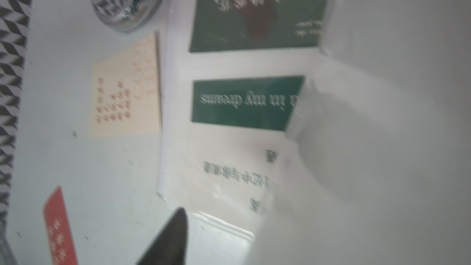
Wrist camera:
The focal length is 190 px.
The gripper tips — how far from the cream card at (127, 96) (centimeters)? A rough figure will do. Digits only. 20
